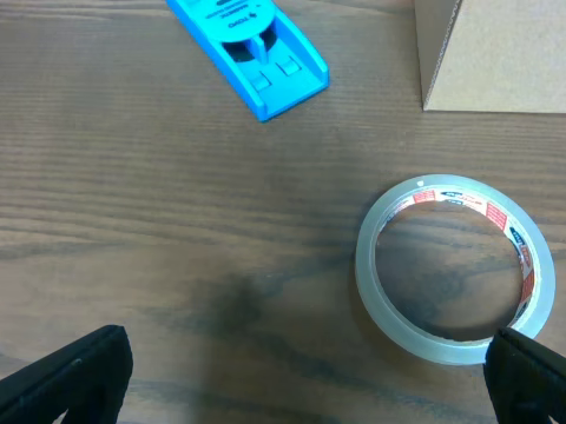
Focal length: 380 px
point (x=439, y=131) range from camera:
0.223 m.
viewer distance to point (x=99, y=311):
0.198 m.
direct distance point (x=113, y=25)–point (x=185, y=101):
0.102 m.
estimated depth of point (x=118, y=61):
0.275 m.
point (x=113, y=25) camera range:
0.293 m.
point (x=195, y=114) depth:
0.247 m.
true distance point (x=118, y=61) to point (x=99, y=311):
0.176 m.
